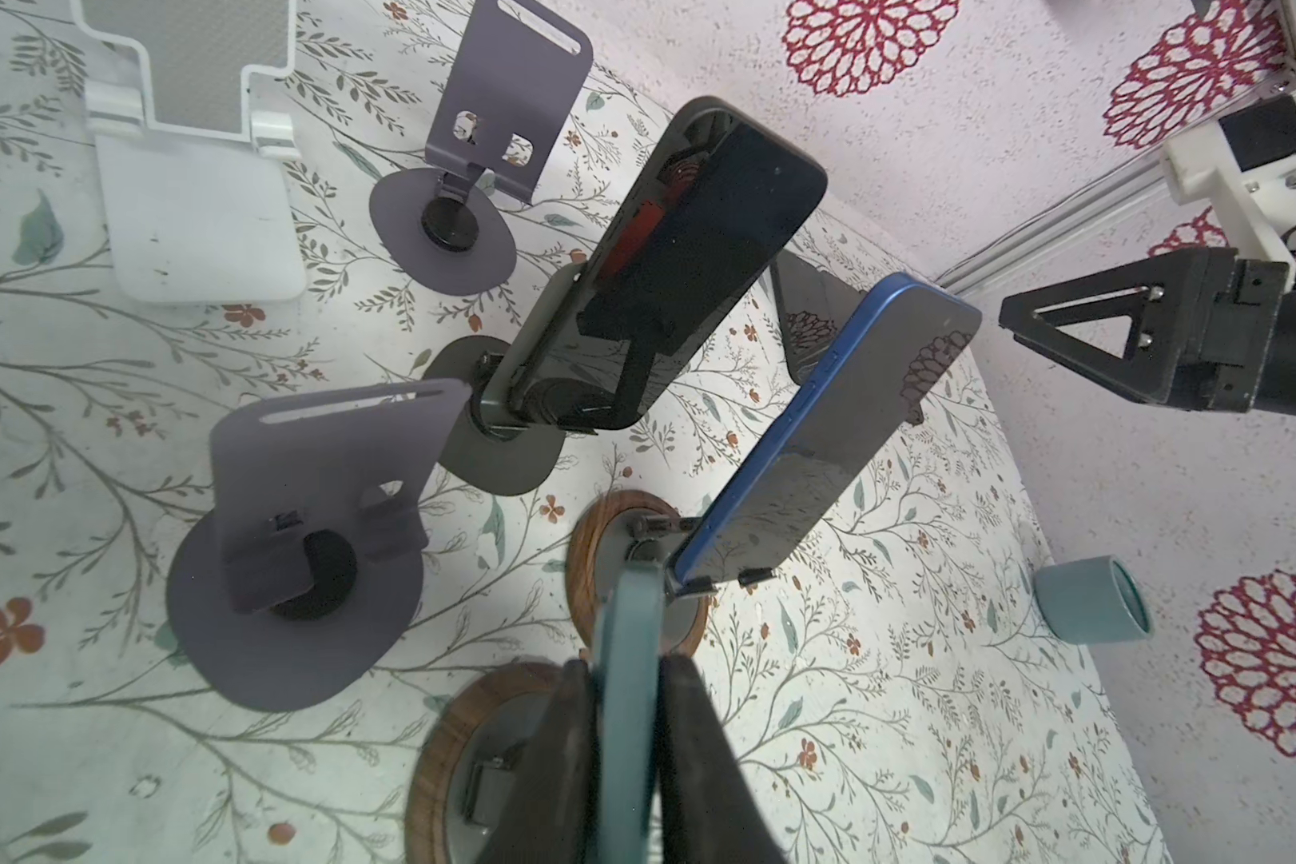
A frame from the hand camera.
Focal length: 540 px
### What would the black phone seen at (728, 189) measure tip to tip? Roughly is fine.
A ruler laid along the black phone seen at (728, 189) would read about 14 cm.

### Compare the depth of the grey stand seen at (526, 56) and the black phone seen at (728, 189); which is closer to the camera?
Comparing the grey stand seen at (526, 56) and the black phone seen at (728, 189), the smaller distance from the camera belongs to the black phone.

### Taking depth into account, what's the distance between the black phone seen at (728, 189) and the blue-rimmed phone seen at (904, 336)? Roughly is fine.
From the black phone seen at (728, 189) to the blue-rimmed phone seen at (904, 336) it is 7 cm.

